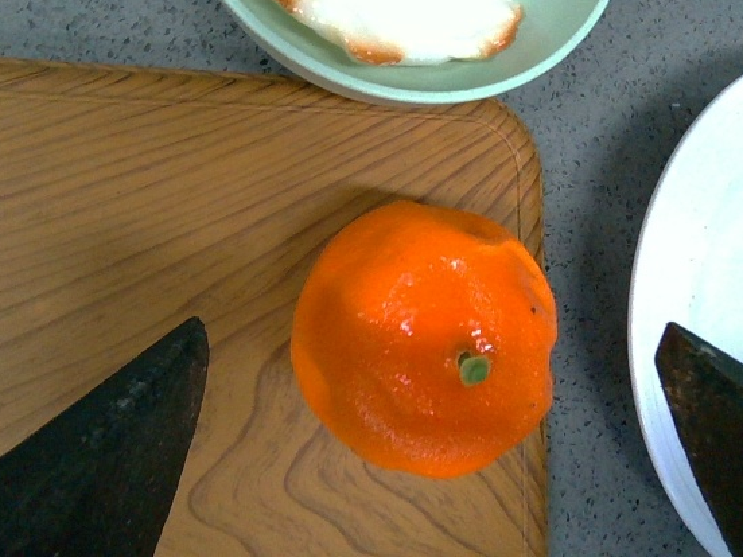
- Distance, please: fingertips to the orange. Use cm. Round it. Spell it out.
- two centimetres
